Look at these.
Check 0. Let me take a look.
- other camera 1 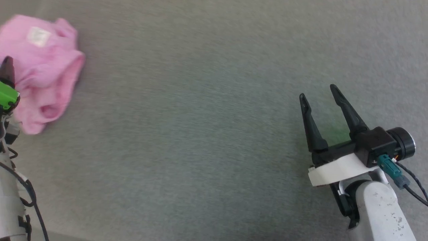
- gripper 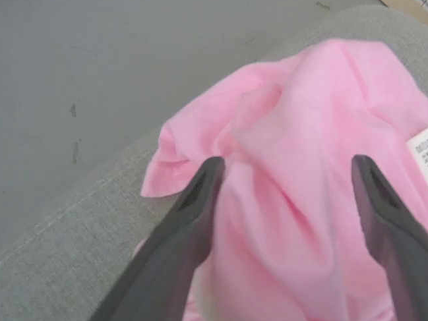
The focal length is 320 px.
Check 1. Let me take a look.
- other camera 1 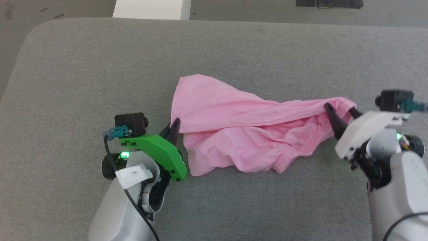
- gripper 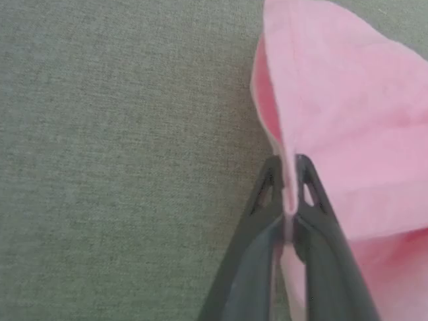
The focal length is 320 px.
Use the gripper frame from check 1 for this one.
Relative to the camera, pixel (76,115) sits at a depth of 5.8 inches.
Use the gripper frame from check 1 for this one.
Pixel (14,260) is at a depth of 4.9 inches.
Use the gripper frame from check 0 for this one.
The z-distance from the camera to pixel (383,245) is 2.9 inches.
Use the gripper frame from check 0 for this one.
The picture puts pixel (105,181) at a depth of 8.2 inches.
